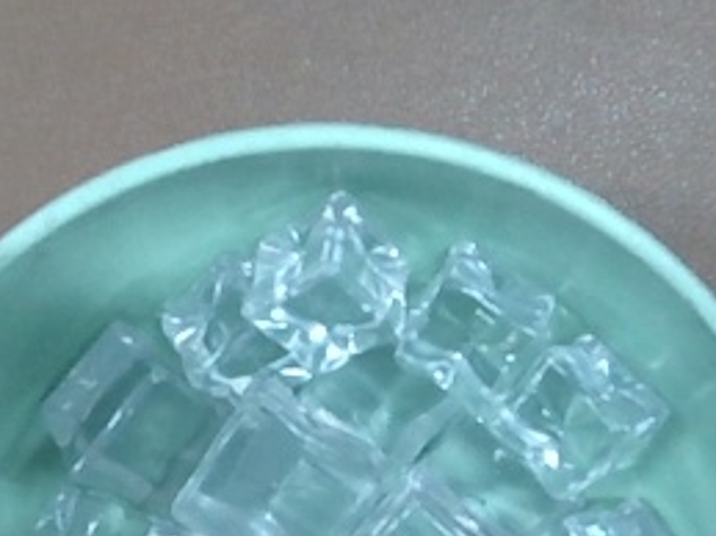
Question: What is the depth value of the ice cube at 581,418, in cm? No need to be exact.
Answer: 16cm

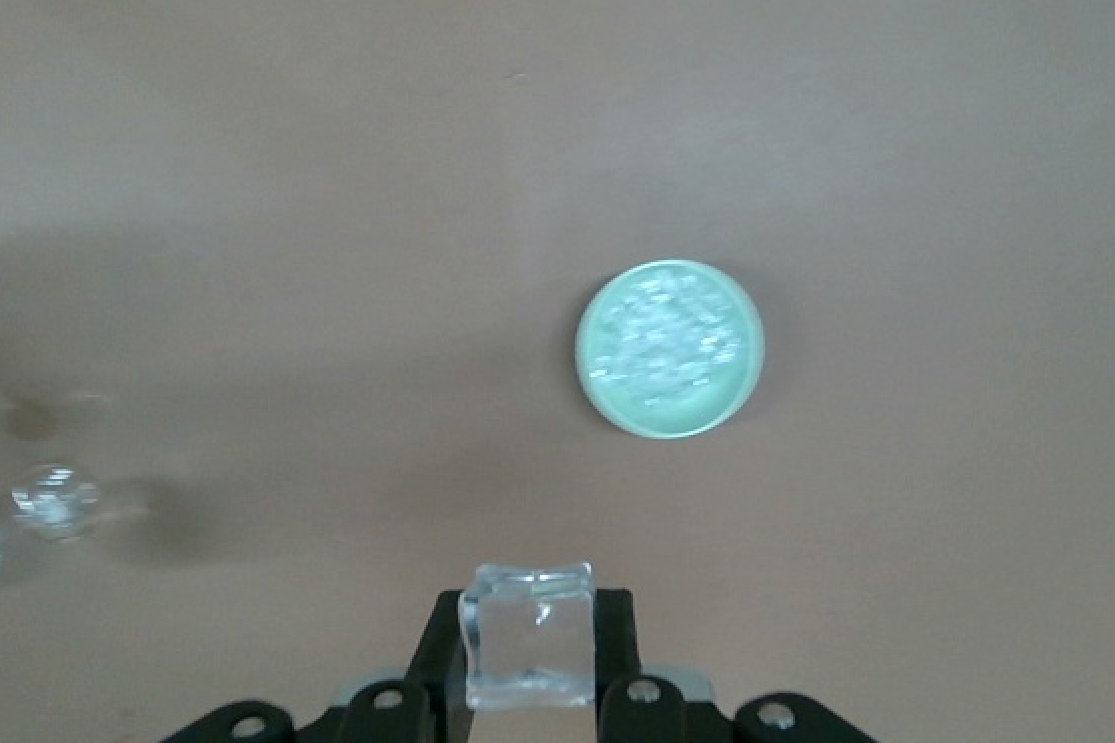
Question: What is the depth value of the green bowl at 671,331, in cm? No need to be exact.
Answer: 60cm

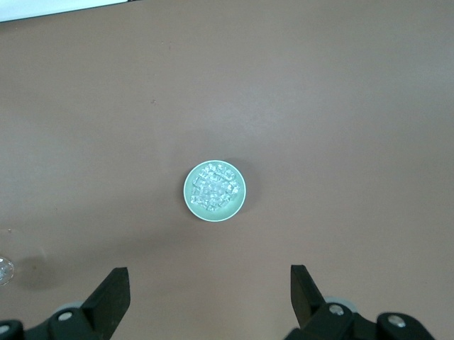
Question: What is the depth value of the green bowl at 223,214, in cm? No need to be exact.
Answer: 61cm

